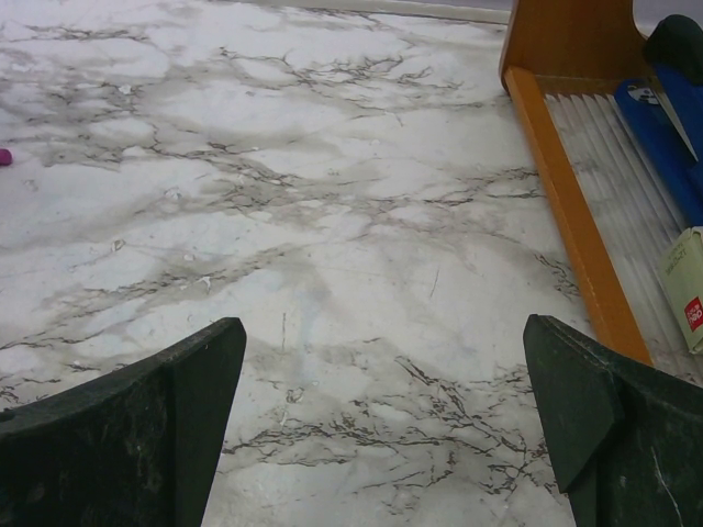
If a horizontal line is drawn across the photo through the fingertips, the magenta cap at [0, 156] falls above it.
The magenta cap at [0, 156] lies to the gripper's left.
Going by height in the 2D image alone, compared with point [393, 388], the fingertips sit higher.
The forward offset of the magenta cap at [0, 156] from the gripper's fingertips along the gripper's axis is 162 millimeters.
